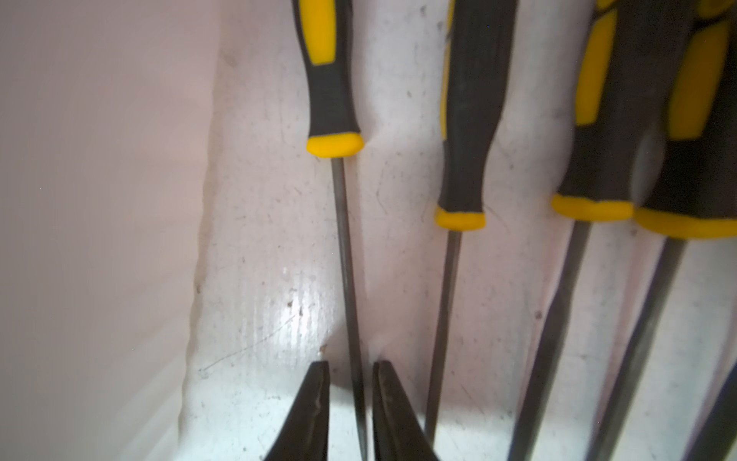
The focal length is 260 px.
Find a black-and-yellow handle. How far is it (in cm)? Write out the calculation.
Location: (480, 20)
Edges: (440, 110), (499, 117)
Apparent span = √((499 - 440)² + (117 - 110)²) = 59 px
Real span ≈ 1.5 cm
Distance = focal length · real span / apparent span = 260 · 1.5 / 59 = 6.6 cm
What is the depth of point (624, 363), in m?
0.085
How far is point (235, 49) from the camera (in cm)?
8.4
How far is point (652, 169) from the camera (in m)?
0.076
